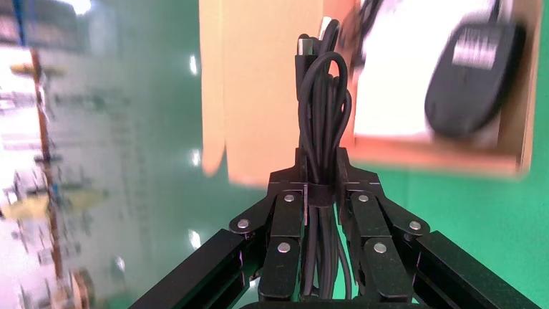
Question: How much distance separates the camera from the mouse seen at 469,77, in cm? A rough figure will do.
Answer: 24 cm.

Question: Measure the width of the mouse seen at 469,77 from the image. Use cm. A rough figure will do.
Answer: 6 cm.

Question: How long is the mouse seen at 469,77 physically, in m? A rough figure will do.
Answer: 0.10 m.

